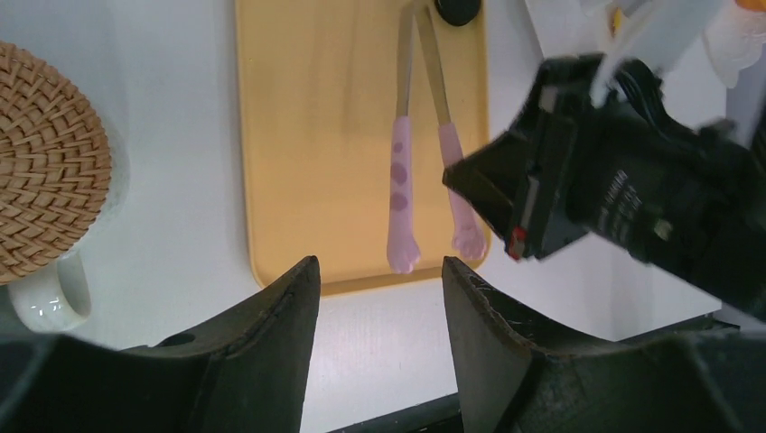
After flipping this image so top swaps with bottom, is the white mug handle at pixel 49,295 on the right or left?
Answer:
left
If the gripper slid straight sideways into the white mug handle at pixel 49,295, which side of the white mug handle at pixel 49,295, as the camera sees it, would take the hit, left or right?
Answer:
right
